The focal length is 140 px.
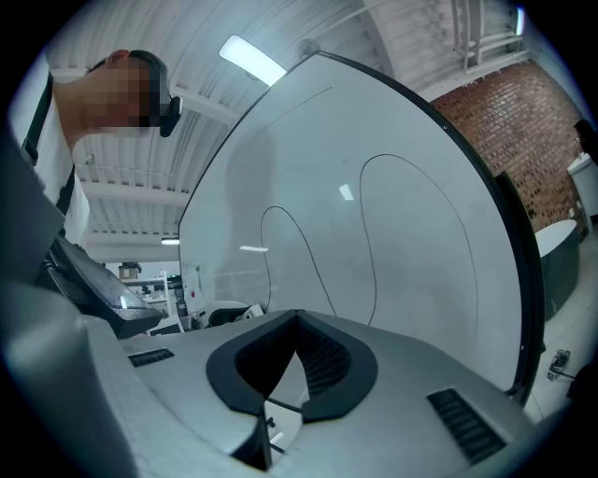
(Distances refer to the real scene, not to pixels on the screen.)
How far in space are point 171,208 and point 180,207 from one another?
187 mm

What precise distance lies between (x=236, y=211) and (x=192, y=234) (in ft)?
1.505

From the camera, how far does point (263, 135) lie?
340 mm

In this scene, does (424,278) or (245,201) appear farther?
(245,201)

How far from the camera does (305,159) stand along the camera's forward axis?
25.4 centimetres

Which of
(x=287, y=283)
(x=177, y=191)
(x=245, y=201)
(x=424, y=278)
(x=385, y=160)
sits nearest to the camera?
(x=424, y=278)

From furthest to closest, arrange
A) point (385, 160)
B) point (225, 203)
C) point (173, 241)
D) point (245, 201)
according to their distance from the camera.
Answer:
point (173, 241) → point (225, 203) → point (245, 201) → point (385, 160)

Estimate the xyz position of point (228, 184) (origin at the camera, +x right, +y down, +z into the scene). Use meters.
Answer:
(-0.232, -0.190, 0.432)

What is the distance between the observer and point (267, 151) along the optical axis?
32.3 cm

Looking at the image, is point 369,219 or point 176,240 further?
point 176,240

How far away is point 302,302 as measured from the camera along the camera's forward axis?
9.40 inches

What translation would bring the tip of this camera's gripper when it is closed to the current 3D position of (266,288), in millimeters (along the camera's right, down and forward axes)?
(-58, 52, 186)

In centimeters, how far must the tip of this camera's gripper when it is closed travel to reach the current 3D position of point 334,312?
13.2

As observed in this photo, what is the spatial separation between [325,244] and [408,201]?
0.440ft

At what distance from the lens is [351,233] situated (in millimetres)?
197

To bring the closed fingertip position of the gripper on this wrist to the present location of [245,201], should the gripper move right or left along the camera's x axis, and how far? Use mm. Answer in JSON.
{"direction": "left", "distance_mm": 132}

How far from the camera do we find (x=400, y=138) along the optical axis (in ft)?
0.501

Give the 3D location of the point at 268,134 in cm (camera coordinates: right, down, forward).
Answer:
(-7.7, -28.8, 32.8)

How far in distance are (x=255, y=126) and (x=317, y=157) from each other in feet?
1.010

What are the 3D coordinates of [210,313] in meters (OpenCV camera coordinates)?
(-0.168, 0.142, 0.232)

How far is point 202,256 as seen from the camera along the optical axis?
52.5 cm

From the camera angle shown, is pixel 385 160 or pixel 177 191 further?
pixel 177 191

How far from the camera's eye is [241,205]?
0.370 meters

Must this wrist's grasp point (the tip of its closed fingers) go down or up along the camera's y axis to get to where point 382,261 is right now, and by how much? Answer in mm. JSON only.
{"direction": "up", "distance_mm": 24}

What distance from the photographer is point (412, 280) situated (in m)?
0.145

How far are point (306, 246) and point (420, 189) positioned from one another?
0.190 metres

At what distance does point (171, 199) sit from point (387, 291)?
2.765m
